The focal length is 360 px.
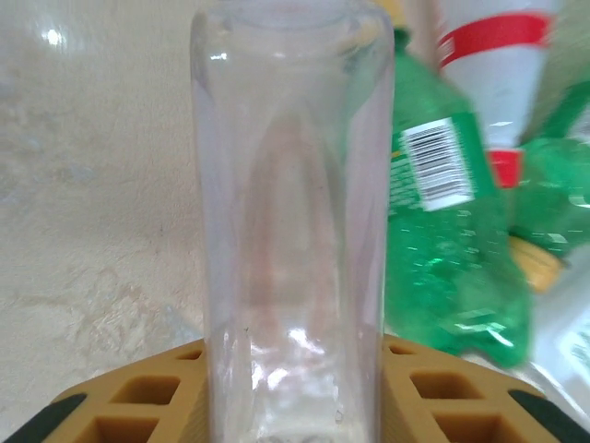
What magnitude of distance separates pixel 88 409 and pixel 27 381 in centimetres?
15.3

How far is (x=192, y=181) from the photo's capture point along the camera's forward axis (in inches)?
7.24

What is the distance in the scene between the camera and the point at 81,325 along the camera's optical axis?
0.573 feet

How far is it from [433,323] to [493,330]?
21 millimetres

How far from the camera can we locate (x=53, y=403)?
62 mm

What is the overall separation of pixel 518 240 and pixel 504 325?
0.05m

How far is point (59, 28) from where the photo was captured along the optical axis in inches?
7.20

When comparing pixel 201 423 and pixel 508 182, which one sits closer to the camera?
pixel 201 423

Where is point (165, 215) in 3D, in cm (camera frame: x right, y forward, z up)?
(-6.4, 18.2, 0.2)

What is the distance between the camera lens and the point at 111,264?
0.583ft

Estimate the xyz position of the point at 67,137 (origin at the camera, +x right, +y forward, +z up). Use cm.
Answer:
(-11.3, 18.0, 4.1)

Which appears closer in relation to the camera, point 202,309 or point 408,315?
point 408,315

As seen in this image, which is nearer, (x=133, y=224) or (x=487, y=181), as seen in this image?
(x=487, y=181)

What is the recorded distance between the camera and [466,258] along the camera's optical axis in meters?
0.14

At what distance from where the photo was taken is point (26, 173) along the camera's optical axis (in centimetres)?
17.7

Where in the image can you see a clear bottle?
(290, 232)

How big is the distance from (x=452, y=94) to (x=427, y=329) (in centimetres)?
9.3

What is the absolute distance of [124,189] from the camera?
0.18 meters
